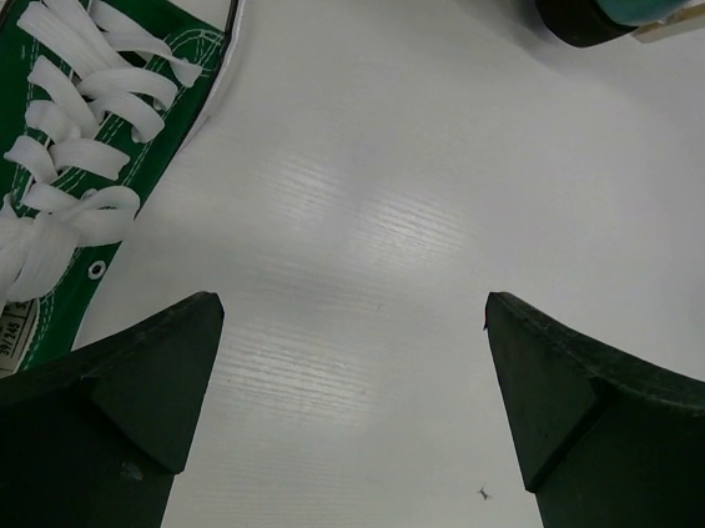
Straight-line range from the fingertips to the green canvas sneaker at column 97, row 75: 5.1 inches.
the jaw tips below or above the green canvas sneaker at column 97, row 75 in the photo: Below.
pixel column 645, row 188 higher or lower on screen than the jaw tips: Higher.
